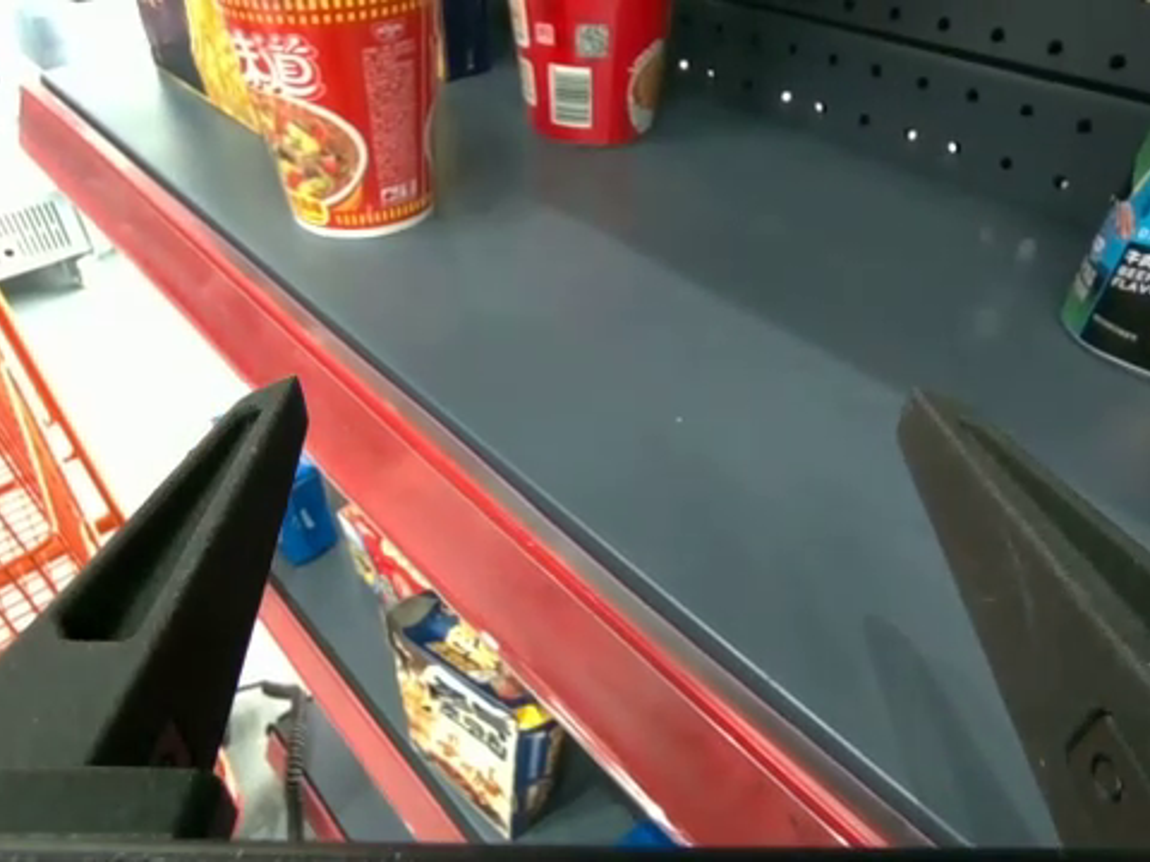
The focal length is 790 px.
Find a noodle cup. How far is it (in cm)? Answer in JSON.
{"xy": [590, 44], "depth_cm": 40.4}
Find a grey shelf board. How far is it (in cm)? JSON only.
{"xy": [664, 310], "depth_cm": 32.1}
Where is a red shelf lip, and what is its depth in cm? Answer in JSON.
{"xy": [729, 776], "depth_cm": 20.4}
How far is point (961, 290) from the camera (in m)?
0.33
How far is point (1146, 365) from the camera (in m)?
0.29
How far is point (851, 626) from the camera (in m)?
0.22
